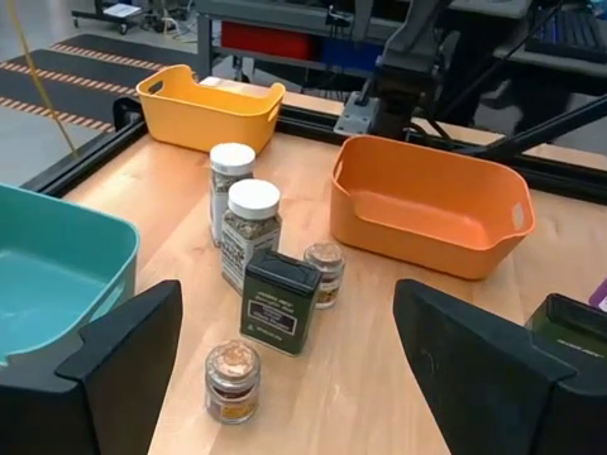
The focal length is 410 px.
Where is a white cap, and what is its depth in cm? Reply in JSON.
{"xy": [252, 194], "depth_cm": 37.1}
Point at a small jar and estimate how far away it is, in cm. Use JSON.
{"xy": [233, 359], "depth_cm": 28.4}
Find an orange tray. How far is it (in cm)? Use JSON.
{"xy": [433, 206], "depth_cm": 53.3}
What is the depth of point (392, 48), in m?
0.569
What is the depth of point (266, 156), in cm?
62.1
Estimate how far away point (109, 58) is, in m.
3.274
